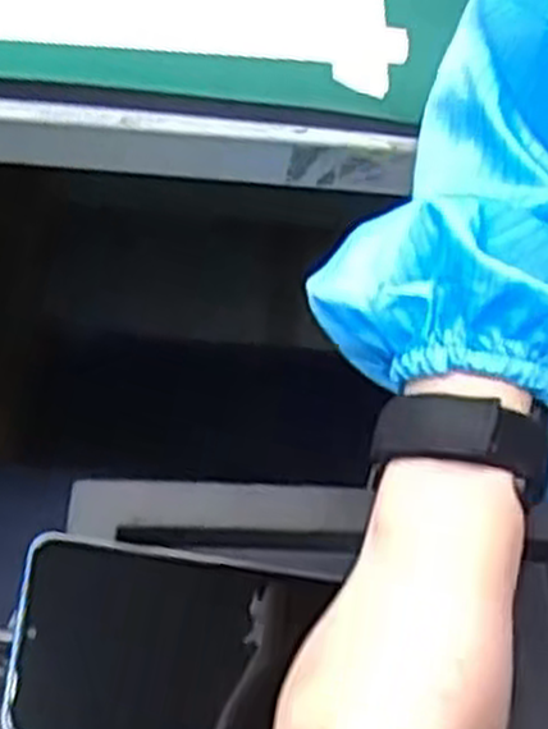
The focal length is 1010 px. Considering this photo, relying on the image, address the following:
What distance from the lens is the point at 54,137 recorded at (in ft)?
1.578

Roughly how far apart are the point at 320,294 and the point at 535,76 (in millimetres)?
109

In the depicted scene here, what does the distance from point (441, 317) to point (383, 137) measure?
0.148 m

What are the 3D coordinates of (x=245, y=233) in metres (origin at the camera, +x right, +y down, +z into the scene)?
(-0.025, -0.113, 0.859)

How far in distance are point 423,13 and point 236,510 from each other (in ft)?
0.910

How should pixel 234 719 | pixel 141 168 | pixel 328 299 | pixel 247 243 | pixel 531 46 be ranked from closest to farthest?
pixel 531 46 < pixel 328 299 < pixel 234 719 < pixel 141 168 < pixel 247 243

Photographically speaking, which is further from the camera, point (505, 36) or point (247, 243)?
point (247, 243)

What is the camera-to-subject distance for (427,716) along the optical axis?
314mm

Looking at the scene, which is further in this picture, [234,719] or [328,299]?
[234,719]

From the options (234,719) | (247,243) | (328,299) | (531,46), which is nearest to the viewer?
(531,46)

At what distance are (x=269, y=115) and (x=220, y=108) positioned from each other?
0.92 inches

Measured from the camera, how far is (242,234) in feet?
2.825

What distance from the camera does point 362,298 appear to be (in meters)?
0.368

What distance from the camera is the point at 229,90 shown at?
0.465 meters

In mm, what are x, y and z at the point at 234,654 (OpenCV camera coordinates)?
(-30, 205, 750)

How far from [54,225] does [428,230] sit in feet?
1.791

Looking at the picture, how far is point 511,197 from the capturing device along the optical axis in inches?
13.99

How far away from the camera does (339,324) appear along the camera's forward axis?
0.385 metres

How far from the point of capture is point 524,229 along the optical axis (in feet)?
1.151

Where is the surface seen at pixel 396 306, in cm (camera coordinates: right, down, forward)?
(4.2, -2.1, 36.1)

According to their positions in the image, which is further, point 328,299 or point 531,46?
point 328,299

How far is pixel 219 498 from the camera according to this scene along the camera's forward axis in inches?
16.81

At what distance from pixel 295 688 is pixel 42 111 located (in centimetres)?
28.6
